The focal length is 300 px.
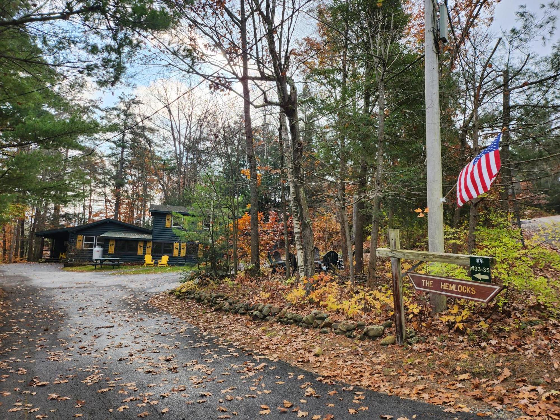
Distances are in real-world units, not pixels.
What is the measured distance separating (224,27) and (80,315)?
888 cm

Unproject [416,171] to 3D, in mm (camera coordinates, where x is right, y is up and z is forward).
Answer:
(3740, 1060, 8266)

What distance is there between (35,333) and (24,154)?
5.81 meters

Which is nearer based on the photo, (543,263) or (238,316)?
(543,263)

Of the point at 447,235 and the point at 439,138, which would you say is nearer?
the point at 439,138

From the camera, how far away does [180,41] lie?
7129mm

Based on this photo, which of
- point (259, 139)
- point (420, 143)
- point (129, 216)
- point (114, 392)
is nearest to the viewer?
point (114, 392)

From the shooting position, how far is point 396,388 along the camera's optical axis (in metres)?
3.89

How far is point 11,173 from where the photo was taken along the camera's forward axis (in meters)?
9.59

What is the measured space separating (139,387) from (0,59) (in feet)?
26.1

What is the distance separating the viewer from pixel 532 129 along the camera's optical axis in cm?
732

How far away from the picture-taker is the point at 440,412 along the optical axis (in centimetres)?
329

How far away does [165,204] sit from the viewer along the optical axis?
3036 centimetres

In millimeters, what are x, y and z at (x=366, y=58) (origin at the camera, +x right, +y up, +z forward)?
(2755, 4787, 9578)

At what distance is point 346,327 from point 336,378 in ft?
5.18

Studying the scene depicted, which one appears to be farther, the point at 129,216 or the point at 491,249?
the point at 129,216

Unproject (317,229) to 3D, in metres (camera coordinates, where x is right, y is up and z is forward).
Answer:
(2.55, -1.31, 20.62)

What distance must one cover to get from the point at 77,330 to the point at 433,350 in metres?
7.83

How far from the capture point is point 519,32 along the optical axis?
267 inches

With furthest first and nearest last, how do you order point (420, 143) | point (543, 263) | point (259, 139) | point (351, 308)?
1. point (259, 139)
2. point (420, 143)
3. point (351, 308)
4. point (543, 263)

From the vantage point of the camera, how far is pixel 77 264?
24391mm

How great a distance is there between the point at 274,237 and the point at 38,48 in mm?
12841

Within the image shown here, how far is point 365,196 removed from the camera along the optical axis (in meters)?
9.56
